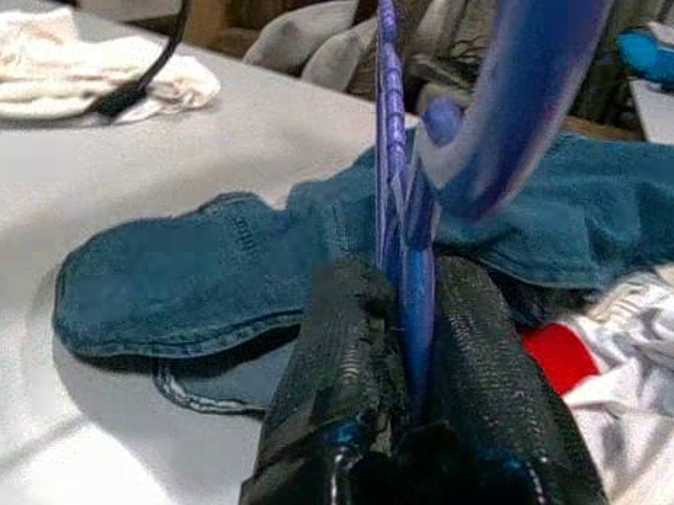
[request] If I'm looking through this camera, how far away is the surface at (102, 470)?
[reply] 9.8 inches
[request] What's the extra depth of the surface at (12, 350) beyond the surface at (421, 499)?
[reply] 9.1 inches
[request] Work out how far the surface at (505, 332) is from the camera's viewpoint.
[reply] 2.7 inches
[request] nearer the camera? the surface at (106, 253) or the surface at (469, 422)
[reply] the surface at (469, 422)
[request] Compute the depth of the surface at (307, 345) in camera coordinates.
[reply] 2.8 inches
